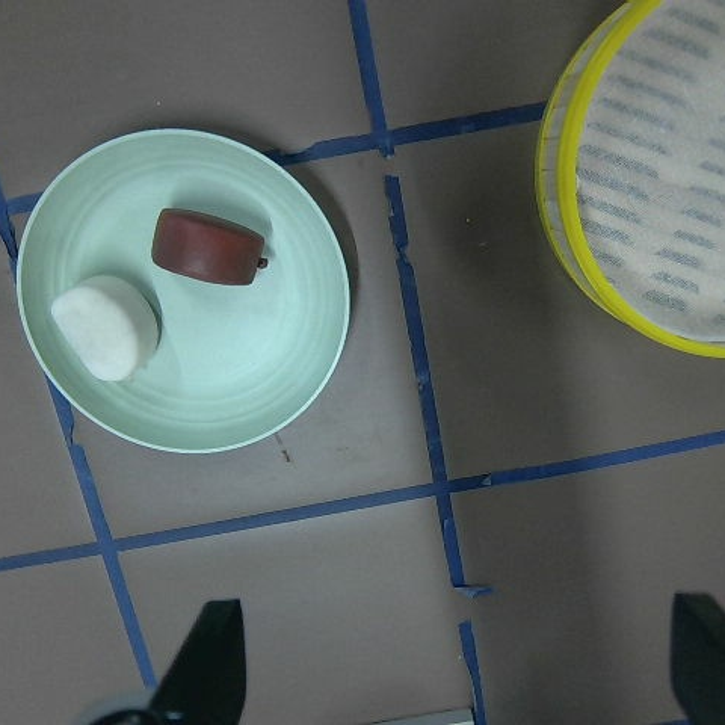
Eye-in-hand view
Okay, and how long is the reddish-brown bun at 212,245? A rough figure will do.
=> 7 cm
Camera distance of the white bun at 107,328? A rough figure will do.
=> 41 cm
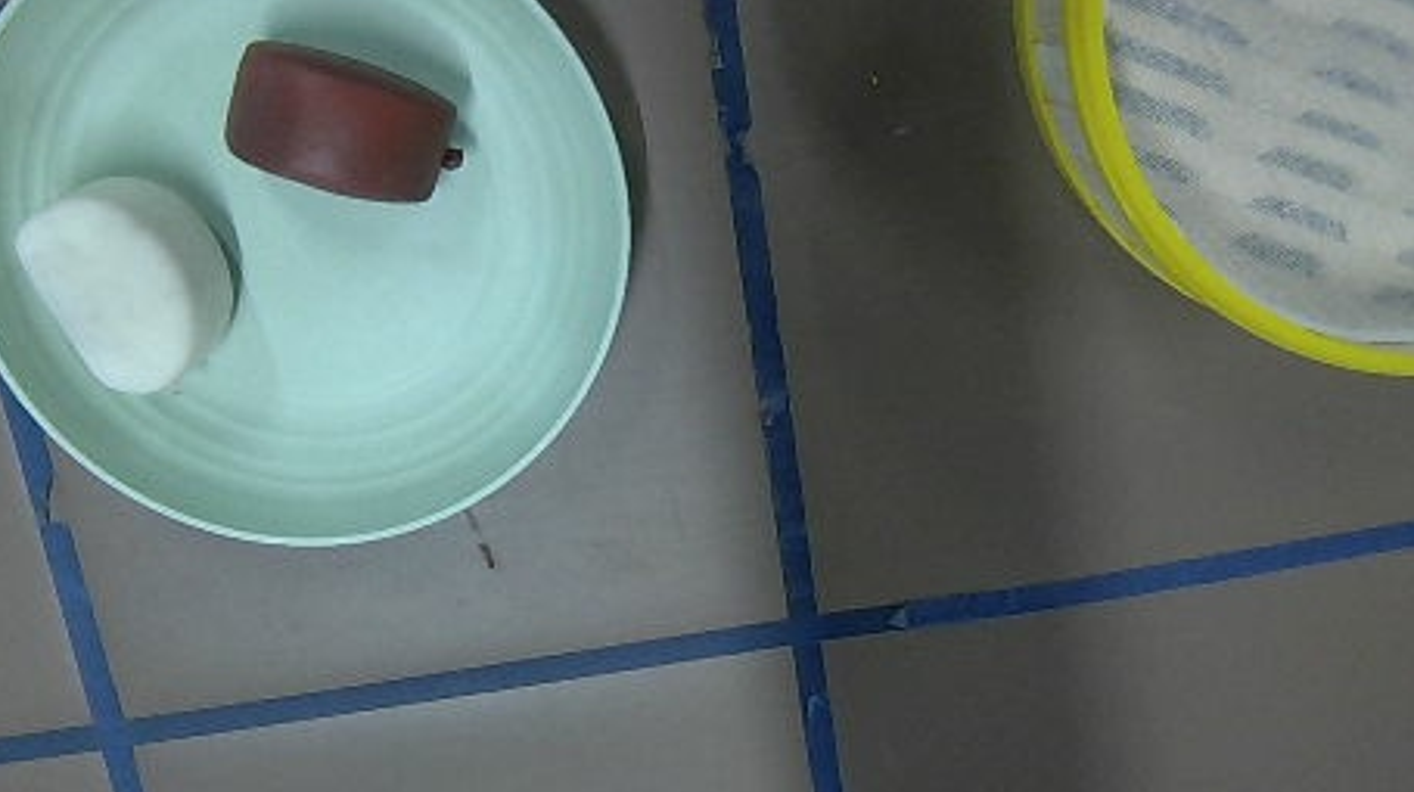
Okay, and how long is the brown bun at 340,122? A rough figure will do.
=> 7 cm
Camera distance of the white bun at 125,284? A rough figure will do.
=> 41 cm
